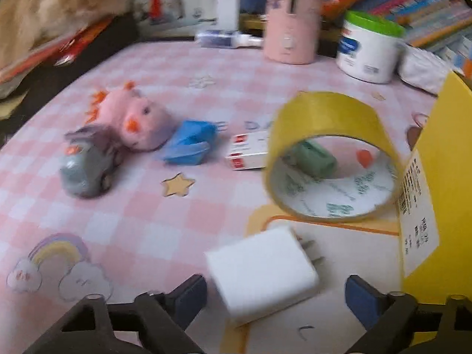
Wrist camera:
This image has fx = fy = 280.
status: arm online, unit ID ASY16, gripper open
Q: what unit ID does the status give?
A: ASY16
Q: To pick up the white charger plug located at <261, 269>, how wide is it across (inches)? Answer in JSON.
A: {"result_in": 2.1}
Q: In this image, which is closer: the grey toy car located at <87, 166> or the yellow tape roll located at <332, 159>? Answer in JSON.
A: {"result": "grey toy car"}
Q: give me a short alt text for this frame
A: A robot gripper reaches toward a white plug on a table with a pink checked cover and assorted small items.
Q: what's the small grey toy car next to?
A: It's next to a pink plush toy with orange bits.
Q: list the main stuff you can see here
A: A white plug, a yellow tape roll, a grey toy car, a pink plush, a small blue object, a yellow box, a white tub with a green lid and a pink cup-like container.
